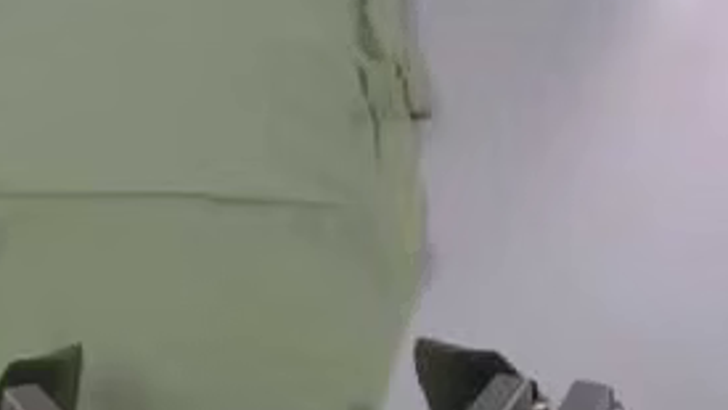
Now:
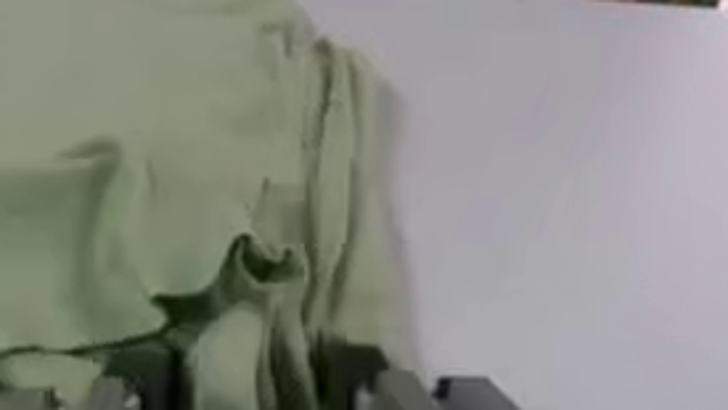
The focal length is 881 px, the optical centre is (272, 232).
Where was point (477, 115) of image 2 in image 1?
[453, 16]
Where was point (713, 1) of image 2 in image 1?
hidden
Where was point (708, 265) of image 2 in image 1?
[603, 98]
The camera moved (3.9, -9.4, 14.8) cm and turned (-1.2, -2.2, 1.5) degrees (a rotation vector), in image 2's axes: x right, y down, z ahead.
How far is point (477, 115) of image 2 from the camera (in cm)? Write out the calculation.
Same point in image 1: (453, 16)
Lens distortion: small
Without the rotation = (453, 16) rotated by (1.2, 2.2, -1.5) degrees = (484, -11)
Disparity in y = -11 - 115 = -126 px
Pixels from centre = -11 - 232 = -243 px
Depth = (focal length * move down - pixels from centre * move ahead) / disparity = (881 * (-9.4) - (-243) * 14.8) / (-126) = (-8281.4 - (-3596.4)) / (-126) = -4685 / (-126) = 37.2 cm
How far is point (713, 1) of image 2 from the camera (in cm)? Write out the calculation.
Same point in image 1: hidden, so can't triangulate
Estimated depth: about 133.0 cm
